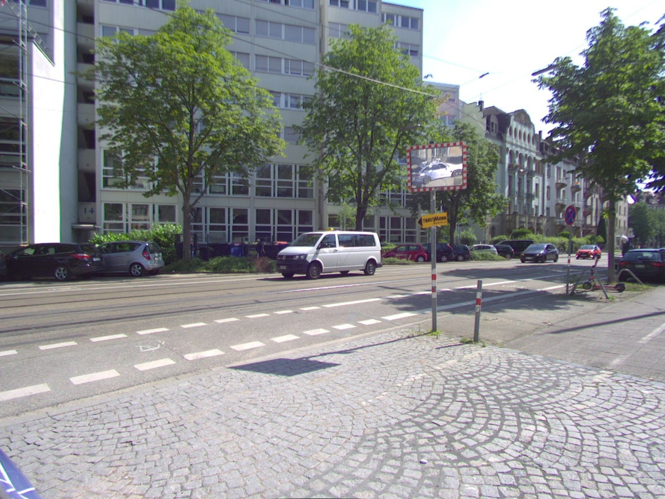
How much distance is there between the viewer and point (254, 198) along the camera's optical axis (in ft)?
111

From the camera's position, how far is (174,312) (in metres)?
9.09

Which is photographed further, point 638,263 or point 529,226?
point 529,226

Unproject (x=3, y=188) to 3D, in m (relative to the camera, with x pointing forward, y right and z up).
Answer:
(21.27, -17.26, 3.08)

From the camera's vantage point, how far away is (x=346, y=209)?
3710 centimetres

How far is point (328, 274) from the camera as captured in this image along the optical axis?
16.9m

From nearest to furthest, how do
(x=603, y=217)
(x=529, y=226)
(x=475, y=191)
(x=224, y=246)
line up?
(x=475, y=191)
(x=603, y=217)
(x=224, y=246)
(x=529, y=226)

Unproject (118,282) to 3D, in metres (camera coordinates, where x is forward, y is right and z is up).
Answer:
(16.60, -8.68, -1.31)

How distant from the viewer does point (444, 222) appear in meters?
44.9

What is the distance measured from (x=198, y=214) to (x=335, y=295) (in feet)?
92.4

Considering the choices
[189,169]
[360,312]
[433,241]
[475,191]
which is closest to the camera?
[360,312]

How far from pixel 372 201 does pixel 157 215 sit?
1571 cm

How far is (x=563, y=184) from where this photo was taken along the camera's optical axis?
72849 mm

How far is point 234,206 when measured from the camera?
3332 cm

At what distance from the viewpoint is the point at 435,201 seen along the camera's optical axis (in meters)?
36.1

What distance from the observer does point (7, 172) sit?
70.9ft

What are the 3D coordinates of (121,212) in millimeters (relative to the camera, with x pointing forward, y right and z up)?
(29400, -15155, 2582)

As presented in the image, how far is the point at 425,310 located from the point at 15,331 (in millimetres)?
8151

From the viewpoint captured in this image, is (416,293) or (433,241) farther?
(433,241)

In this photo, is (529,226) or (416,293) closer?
(416,293)

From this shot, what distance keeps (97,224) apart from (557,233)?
69376 mm

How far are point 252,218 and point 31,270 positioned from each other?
19004 millimetres

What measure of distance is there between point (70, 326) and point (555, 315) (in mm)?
9744
